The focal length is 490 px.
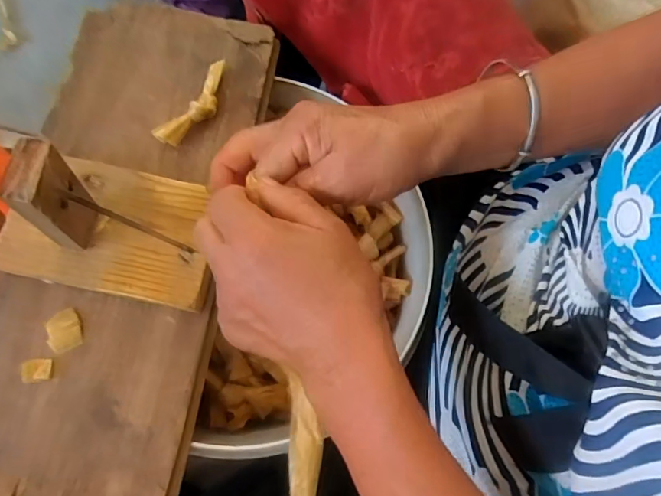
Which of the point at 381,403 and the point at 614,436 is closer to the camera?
the point at 614,436

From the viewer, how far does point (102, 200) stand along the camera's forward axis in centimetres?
34.3

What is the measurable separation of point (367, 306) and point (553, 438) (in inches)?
4.57

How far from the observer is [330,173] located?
10.73 inches

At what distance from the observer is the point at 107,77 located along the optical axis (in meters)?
0.385

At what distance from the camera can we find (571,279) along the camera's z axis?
0.861 feet

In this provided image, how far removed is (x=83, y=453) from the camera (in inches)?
12.46

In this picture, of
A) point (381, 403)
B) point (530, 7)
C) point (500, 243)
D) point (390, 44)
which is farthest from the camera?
point (530, 7)

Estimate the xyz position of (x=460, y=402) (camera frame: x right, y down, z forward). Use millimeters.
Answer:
(83, 99, 313)

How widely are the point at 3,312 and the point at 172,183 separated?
0.478 feet

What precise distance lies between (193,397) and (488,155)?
10.03 inches

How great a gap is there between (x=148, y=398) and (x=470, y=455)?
0.711 ft

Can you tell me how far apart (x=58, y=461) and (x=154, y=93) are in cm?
27.3

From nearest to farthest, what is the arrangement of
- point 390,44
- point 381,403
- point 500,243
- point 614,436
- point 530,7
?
point 614,436 < point 381,403 < point 500,243 < point 390,44 < point 530,7

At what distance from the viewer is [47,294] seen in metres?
0.343

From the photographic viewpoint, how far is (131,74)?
0.389 metres

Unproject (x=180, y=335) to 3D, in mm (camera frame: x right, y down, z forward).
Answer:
(-105, 62, 345)

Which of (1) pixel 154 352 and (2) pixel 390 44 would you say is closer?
(1) pixel 154 352

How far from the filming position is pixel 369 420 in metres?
0.226

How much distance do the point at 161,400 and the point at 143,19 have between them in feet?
0.985

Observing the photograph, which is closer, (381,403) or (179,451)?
(381,403)

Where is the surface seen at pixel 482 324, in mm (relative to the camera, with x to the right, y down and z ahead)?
(85, 43, 274)

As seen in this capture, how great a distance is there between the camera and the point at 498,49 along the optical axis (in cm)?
39.8
